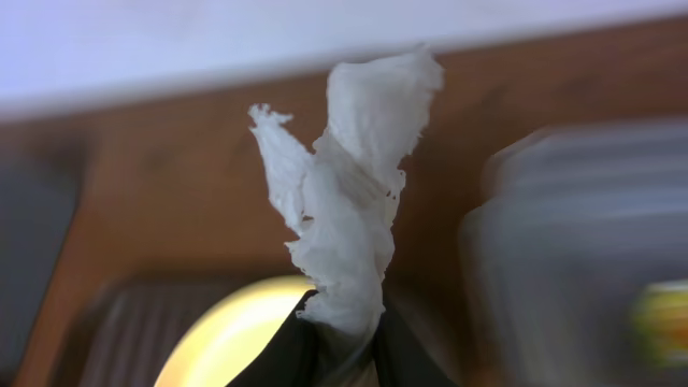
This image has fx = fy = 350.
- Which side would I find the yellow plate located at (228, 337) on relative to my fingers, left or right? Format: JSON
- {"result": "left"}
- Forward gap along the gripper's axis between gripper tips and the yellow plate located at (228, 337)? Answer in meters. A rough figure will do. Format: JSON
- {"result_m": 0.11}
